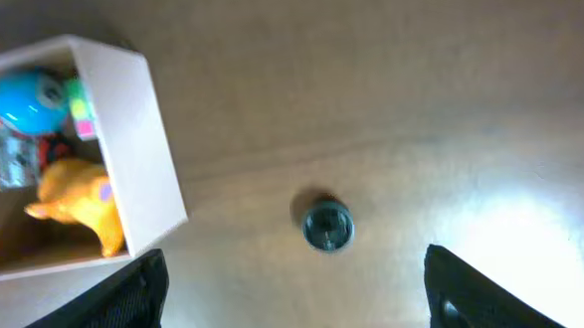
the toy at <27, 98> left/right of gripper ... Left
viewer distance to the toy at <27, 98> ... 28.0 cm
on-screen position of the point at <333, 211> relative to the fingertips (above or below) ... Above
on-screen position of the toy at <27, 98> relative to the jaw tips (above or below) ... Above
